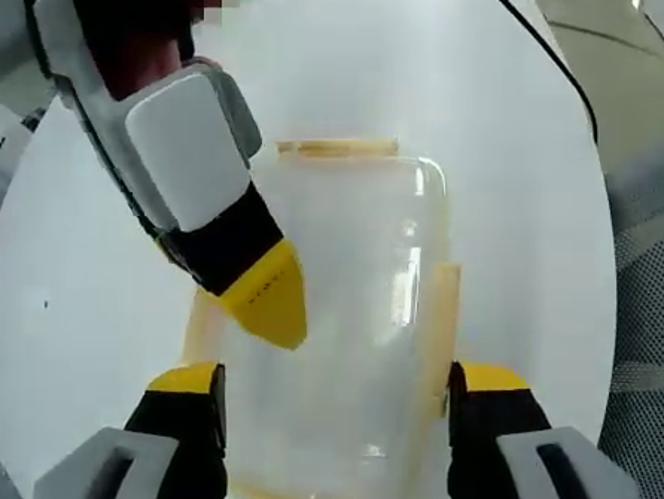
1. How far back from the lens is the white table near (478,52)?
9.5 in.
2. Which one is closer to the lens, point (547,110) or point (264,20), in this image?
Point (547,110).
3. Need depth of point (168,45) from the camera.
2.2 in.
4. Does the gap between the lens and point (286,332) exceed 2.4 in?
Yes.
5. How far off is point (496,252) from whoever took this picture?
7.3 in.
